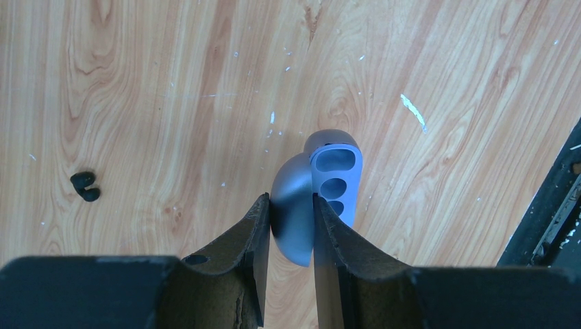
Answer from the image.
What distance separates pixel (133, 137) from the camera? No need to be exact. 25 centimeters.
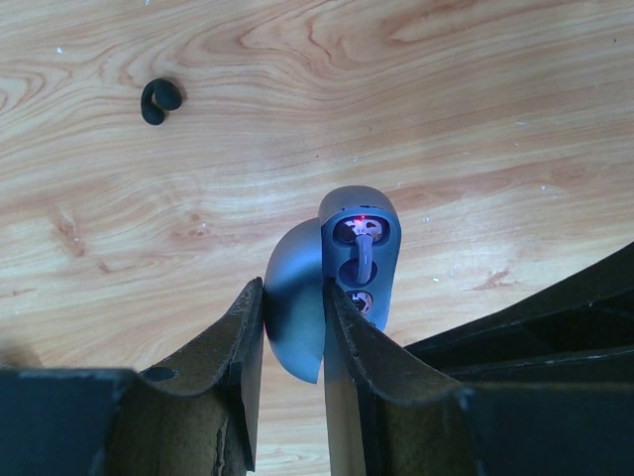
What distance separates pixel (411, 417) from the camera? No need to be exact. 5 centimeters.
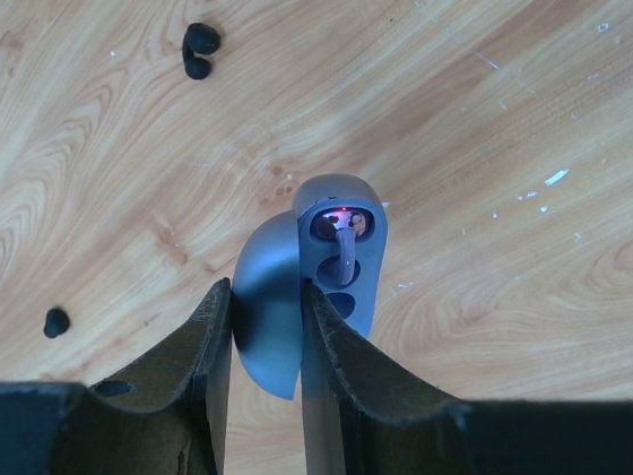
What distance separates pixel (350, 154) from the camera? No need to be exact. 23 centimeters.
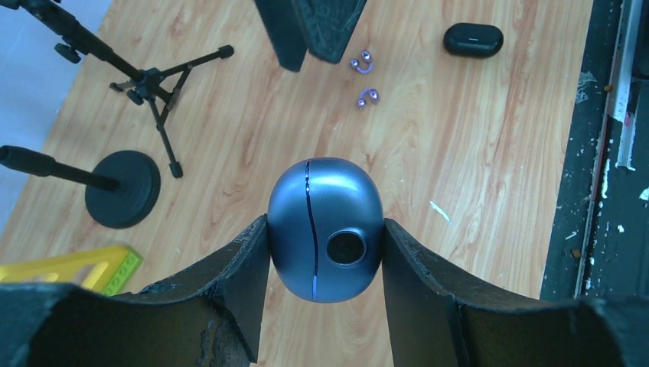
What distance separates pixel (431, 89) from the camera? No need to be exact. 40 centimeters.
